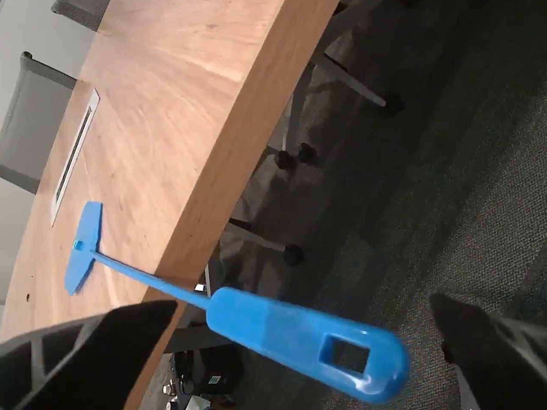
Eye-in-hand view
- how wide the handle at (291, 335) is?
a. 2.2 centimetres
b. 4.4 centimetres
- a.
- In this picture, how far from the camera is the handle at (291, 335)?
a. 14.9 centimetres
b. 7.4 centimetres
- a.
